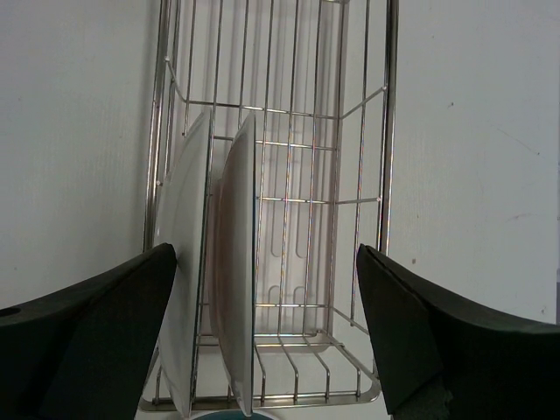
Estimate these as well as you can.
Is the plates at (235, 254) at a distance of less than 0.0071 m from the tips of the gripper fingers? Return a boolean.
False
